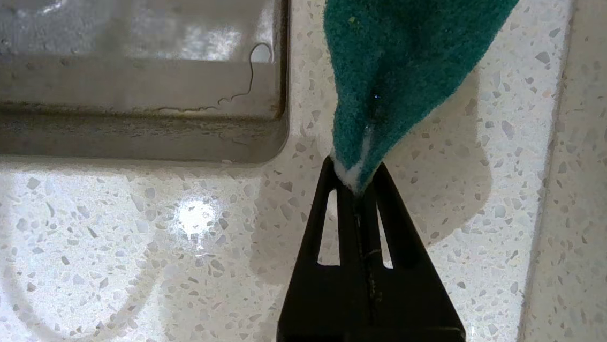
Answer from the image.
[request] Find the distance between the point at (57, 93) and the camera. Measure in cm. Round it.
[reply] Around 31 cm.
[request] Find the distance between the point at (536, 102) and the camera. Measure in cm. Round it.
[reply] Around 12 cm.
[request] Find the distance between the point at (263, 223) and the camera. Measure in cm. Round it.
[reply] Around 13 cm.
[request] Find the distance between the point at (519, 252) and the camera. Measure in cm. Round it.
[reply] Around 13 cm.
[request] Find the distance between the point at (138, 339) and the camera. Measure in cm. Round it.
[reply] Around 14 cm.
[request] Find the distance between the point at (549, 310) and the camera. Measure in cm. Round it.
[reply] Around 13 cm.
